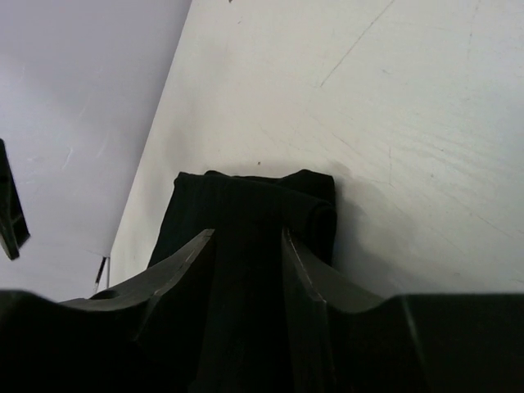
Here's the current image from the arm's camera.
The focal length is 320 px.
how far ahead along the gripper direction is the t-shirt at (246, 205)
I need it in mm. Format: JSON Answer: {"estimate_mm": 43}
